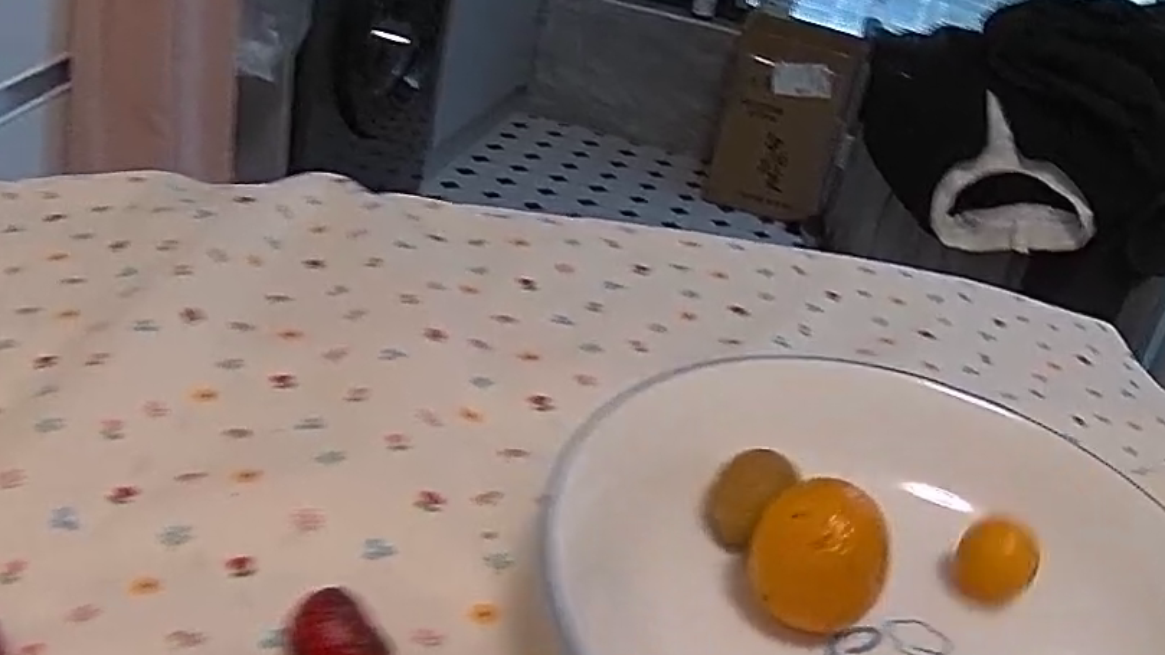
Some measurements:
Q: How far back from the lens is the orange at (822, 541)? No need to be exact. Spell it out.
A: eleven inches
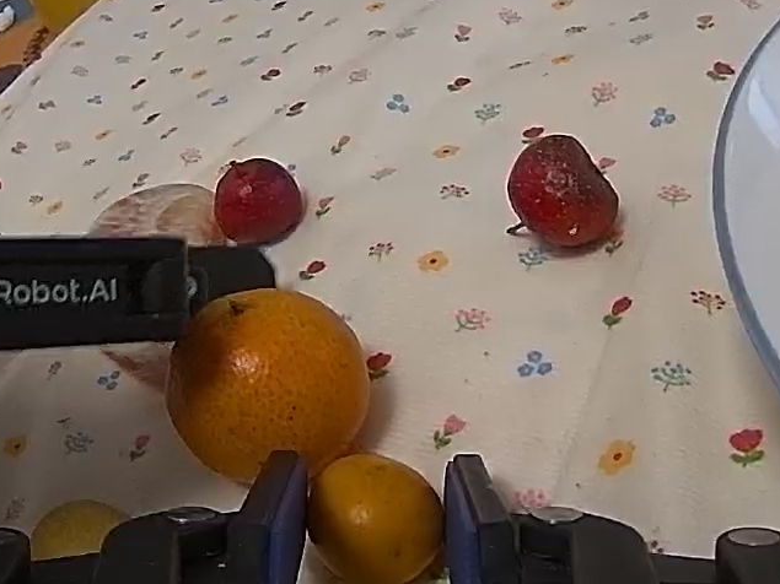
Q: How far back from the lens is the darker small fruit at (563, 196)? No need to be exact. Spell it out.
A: eight inches
